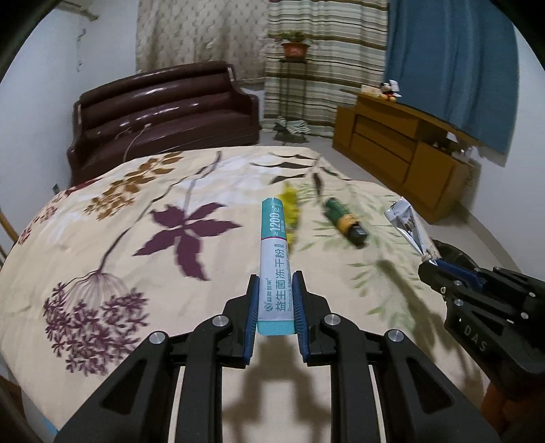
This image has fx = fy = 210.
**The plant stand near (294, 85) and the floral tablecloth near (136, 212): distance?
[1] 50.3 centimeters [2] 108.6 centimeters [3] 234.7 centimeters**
3

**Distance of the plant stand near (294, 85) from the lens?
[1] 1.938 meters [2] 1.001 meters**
1

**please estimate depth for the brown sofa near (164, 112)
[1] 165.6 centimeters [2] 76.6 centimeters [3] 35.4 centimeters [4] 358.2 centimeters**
1

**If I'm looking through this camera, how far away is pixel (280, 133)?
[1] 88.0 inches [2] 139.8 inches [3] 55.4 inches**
1

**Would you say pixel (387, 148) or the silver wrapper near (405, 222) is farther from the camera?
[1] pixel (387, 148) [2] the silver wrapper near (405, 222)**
1

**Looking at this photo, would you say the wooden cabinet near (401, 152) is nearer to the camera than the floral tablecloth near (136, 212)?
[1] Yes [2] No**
2

